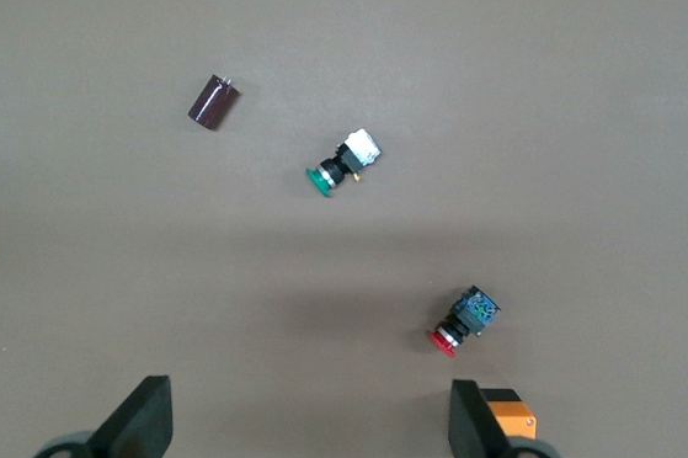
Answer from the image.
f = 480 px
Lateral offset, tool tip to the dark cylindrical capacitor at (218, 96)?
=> 119 mm left
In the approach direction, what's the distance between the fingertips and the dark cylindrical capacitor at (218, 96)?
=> 351 mm
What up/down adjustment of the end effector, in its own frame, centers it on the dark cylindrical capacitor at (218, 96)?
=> 145 mm up
